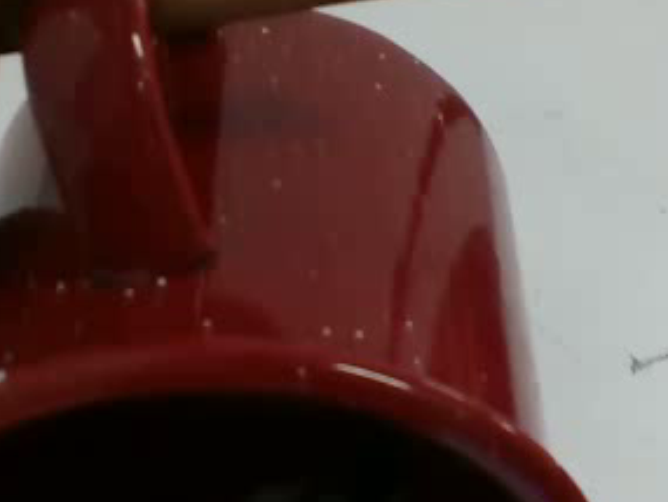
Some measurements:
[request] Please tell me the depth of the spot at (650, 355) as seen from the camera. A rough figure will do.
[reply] That's 37 centimeters.
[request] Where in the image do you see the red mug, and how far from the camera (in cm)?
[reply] (310, 221), 18 centimeters
